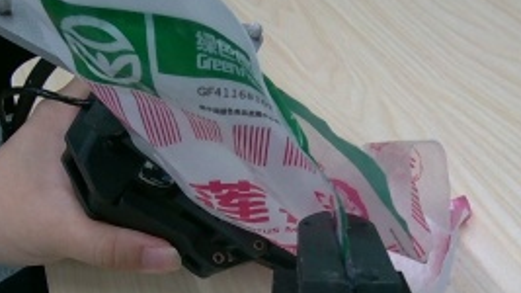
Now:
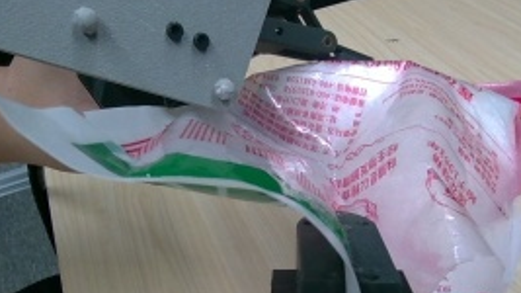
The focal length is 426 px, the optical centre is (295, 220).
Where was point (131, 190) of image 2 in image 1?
hidden
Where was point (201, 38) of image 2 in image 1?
moved
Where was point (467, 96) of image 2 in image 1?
moved
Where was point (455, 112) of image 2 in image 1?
moved
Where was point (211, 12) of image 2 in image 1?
out of view
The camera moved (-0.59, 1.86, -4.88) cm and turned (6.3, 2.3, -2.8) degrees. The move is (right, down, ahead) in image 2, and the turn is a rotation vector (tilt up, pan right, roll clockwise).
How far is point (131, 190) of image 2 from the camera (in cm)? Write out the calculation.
In image 1: hidden, so can't triangulate
Estimated depth ≈ 34.6 cm
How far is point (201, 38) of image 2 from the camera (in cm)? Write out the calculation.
In image 1: it moved, so can't triangulate
Estimated depth ≈ 10.8 cm
